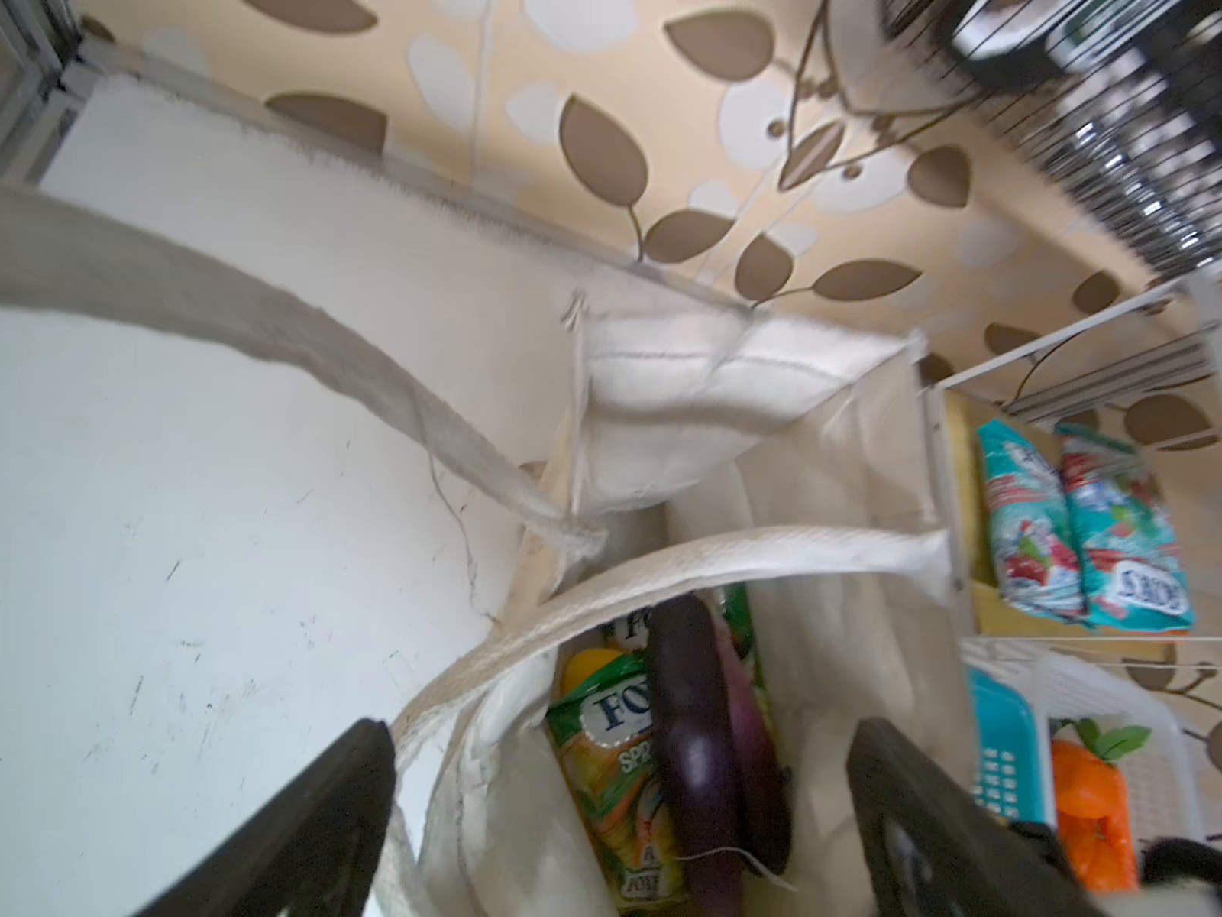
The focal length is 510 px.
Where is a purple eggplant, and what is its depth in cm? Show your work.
Location: (696, 756)
Opposite edges: (657, 765), (734, 752)
Span in the image = sqrt((734 - 657)^2 + (765 - 752)^2) = 78 px
Real span: about 4.7 cm
Depth = focal length * real span / span in the image = 510 * 4.7 / 78 = 30.7 cm
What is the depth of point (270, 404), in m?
0.377
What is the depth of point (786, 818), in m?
0.320
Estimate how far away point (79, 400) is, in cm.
33.2
